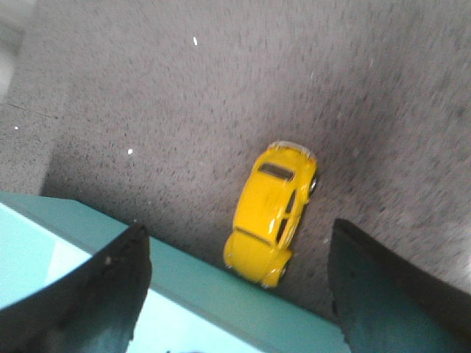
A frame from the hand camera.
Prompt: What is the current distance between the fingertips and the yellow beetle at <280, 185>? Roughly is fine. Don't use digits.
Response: thirteen centimetres

